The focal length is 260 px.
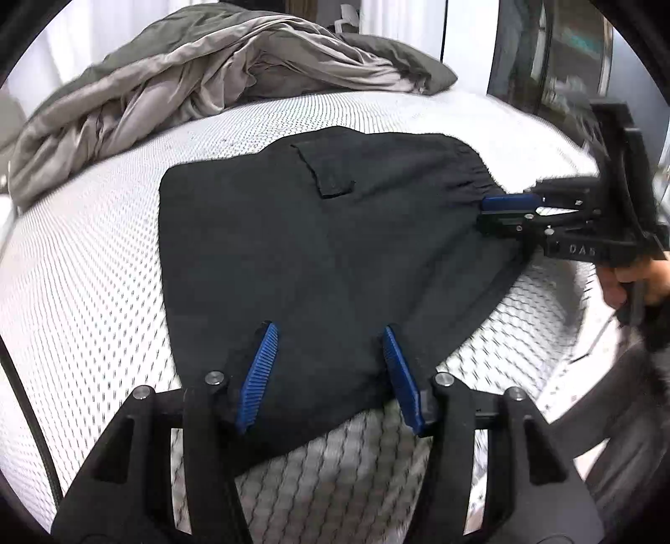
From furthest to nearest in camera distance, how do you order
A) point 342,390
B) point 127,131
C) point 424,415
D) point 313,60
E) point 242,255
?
point 313,60
point 127,131
point 242,255
point 342,390
point 424,415

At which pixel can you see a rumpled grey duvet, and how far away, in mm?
[218,71], 468 mm

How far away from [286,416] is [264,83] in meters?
0.813

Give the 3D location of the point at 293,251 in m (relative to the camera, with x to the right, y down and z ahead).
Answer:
(-0.020, -0.010, 0.145)

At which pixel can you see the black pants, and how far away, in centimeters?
(318, 251), 14.6 centimeters

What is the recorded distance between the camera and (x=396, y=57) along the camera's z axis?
0.698 meters

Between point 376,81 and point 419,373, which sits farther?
point 376,81

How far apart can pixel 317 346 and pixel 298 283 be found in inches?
1.38

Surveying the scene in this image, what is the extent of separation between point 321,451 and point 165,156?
1.670ft

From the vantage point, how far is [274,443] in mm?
97

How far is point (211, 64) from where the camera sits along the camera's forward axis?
0.439 metres

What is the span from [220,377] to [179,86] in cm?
65.8

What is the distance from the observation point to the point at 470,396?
62 millimetres

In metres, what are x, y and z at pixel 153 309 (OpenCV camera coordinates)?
(-0.139, 0.031, 0.170)

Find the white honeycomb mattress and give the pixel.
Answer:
[84, 272]

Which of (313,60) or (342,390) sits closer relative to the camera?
(342,390)

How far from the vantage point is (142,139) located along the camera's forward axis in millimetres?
468

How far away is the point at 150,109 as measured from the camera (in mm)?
399

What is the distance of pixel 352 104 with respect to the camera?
56.7cm

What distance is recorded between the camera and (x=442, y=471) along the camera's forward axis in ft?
0.131
